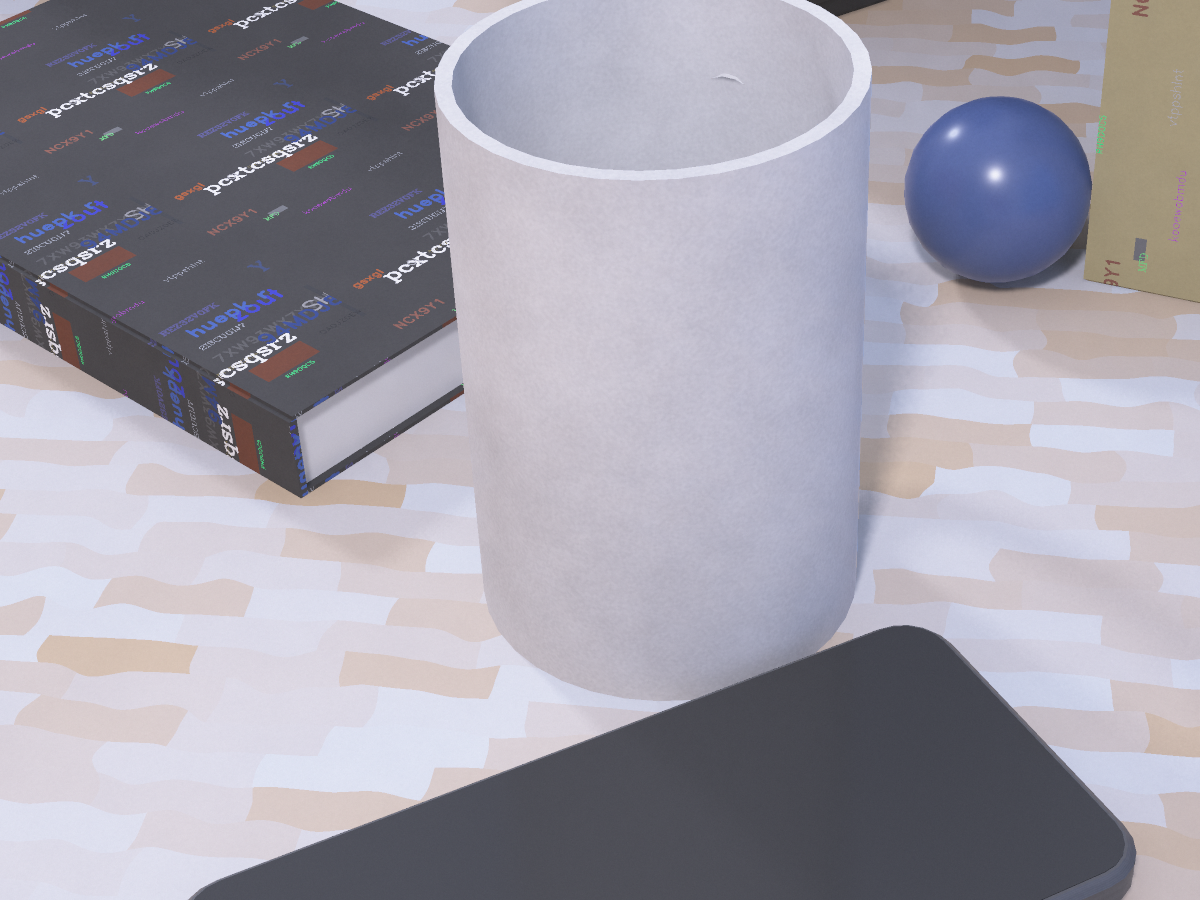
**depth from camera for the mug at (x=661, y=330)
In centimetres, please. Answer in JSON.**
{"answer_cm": 36.9}

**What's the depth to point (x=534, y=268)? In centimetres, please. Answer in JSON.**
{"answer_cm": 36.9}

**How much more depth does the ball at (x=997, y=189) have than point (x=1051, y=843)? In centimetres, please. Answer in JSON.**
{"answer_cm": 12.4}

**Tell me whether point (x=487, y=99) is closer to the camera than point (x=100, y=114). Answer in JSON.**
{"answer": true}

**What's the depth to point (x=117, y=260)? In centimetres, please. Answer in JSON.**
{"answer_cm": 51.3}

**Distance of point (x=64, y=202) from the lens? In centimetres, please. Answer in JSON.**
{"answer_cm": 53.6}

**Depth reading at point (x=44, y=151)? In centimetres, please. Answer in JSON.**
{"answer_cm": 55.6}

